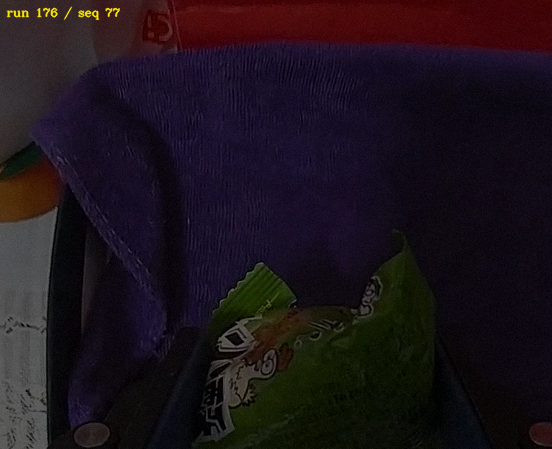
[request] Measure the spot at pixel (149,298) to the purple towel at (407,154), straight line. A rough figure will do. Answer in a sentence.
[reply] That's roughly 11 centimetres.
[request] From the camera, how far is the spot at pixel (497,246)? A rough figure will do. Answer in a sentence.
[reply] The depth is 17 centimetres.
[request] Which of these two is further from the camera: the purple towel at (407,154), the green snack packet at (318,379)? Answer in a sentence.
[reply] The purple towel is the more distant one.
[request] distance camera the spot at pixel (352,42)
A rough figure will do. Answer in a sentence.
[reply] Its depth is about 17 centimetres.
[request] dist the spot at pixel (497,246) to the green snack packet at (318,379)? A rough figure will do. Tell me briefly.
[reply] Looks like 11 centimetres.
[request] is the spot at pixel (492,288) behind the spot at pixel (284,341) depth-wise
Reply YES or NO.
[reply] YES.
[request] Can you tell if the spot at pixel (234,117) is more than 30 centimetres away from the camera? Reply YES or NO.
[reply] NO.
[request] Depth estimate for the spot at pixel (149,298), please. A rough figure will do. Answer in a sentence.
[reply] The spot at pixel (149,298) sits about 15 centimetres away.
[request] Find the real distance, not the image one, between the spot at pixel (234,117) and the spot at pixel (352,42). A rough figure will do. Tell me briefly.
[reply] Roughly 5 centimetres in a straight line.
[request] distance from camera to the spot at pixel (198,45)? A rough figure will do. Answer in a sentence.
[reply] It's roughly 17 centimetres from the lens.
